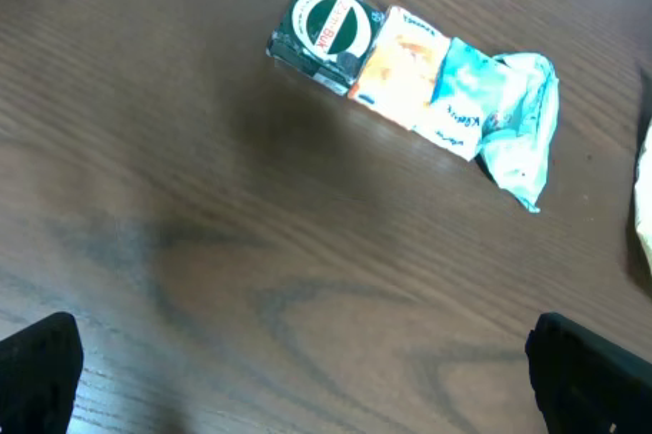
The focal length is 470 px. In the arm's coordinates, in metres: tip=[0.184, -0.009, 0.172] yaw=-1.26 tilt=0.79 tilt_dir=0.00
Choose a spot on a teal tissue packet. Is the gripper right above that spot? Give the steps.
Teal tissue packet: at (489, 119)
Where the gripper would land: (203, 322)
Offset right in the image ≈ 0.183 m
Offset up in the image ≈ 0.135 m
Image right, in the arm's axes = (cos(yaw), sin(yaw)) = (cos(-1.26), sin(-1.26)) = (0.306, -0.952)
Image up, in the arm's axes = (-sin(yaw), cos(yaw)) = (0.952, 0.306)
Move = offset right × image right + offset up × image up = 0.183 × (0.306, -0.952) + 0.135 × (0.952, 0.306) = (0.185, -0.133) m
Target = tip + move = (0.184, -0.009) + (0.185, -0.133) = (0.369, -0.142) m
Length of the move = √(0.185² + (-0.133)²) = 0.228 m
Lined up (within 0.02 m)? 0.228 ≥ 0.02, so no
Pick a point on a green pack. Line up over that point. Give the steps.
Green pack: at (320, 40)
Where the gripper would land: (203, 322)
Offset right in the image ≈ 0.062 m
Offset up in the image ≈ 0.177 m
Image right, in the arm's axes = (cos(yaw), sin(yaw)) = (cos(-1.26), sin(-1.26)) = (0.306, -0.952)
Image up, in the arm's axes = (-sin(yaw), cos(yaw)) = (0.952, 0.306)
Move = offset right × image right + offset up × image up = 0.062 × (0.306, -0.952) + 0.177 × (0.952, 0.306) = (0.187, -0.005) m
Target = tip + move = (0.184, -0.009) + (0.187, -0.005) = (0.371, -0.014) m
Length of the move = √(0.187² + (-0.005)²) = 0.187 m
Already lined up (within 0.02 m)? 0.187 ≥ 0.02, so no
